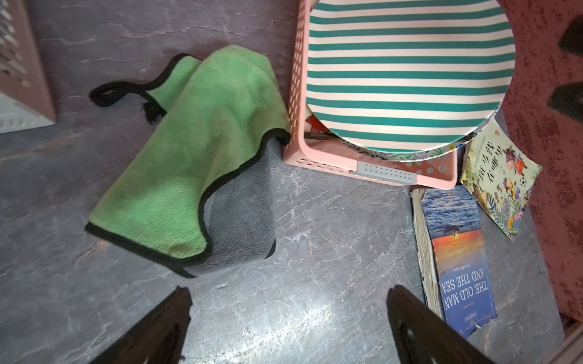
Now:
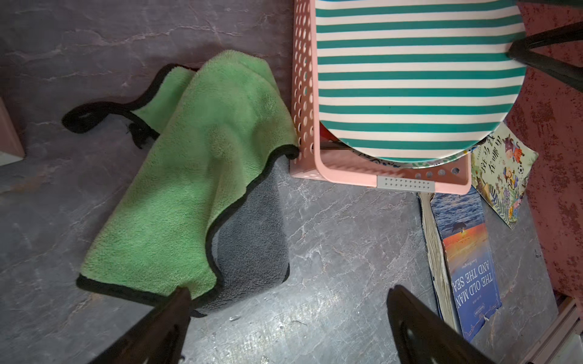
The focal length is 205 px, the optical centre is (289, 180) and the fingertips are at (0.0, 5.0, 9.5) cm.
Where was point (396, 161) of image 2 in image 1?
[382, 152]
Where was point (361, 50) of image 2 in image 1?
[353, 53]
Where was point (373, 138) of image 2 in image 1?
[361, 130]
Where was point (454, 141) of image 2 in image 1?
[440, 135]
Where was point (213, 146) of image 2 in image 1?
[213, 126]
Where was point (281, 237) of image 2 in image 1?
[269, 214]
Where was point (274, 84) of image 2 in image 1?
[273, 79]
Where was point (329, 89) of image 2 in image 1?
[322, 85]
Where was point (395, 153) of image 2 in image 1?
[382, 144]
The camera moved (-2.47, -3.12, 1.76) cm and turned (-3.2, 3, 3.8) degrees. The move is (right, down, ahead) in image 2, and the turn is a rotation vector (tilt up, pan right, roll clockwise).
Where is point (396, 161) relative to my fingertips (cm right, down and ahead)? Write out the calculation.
Same point in image 1: (382, 152)
Lens distortion: small
Without the rotation = (382, 152) rotated by (3.2, -3, -3.8) degrees = (368, 135)
Parallax in x = 368 - 396 = -28 px
Pixels from centre = 368 - 289 = 79 px
Depth = (focal length * move right - pixels from centre * move ahead) / parallax = (205 * (-2.47) - 79 * 1.76) / (-28) = (-506.35 - 139.04) / (-28) = -645.39 / (-28) = 23.0 cm
Right of the camera = (x - centre x) * depth / focal length = (396 - 289) * 23.0 / 205 = 12.0 cm
Down from the camera = (y - centre y) * depth / focal length = (161 - 180) * 23.0 / 205 = -2.1 cm
From the fingertips = (right, down, depth) - fingertips = (12.0, -2.1, 23.0) - (0.0, 5.0, 9.5) = (12.0, -7.1, 13.5) cm
If I closed now, would that point be between the fingertips? no
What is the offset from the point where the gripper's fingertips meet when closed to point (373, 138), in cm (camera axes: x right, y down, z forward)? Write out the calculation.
Same point in image 1: (361, 130)
Lens distortion: small
Without the rotation = (361, 130) rotated by (3.2, -3, -3.8) degrees = (346, 114)
Parallax in x = 346 - 373 = -27 px
Pixels from centre = 346 - 289 = 57 px
Depth = (focal length * move right - pixels from centre * move ahead) / parallax = (205 * (-2.47) - 57 * 1.76) / (-27) = (-506.35 - 100.32) / (-27) = -606.67 / (-27) = 22.5 cm
Right of the camera: about 9.2 cm
Down from the camera: about -4.3 cm
From the fingertips = (right, down, depth) - fingertips = (9.2, -4.3, 22.5) - (0.0, 5.0, 9.5) = (9.2, -9.3, 13.0) cm
If I closed now, would that point be between the fingertips? no
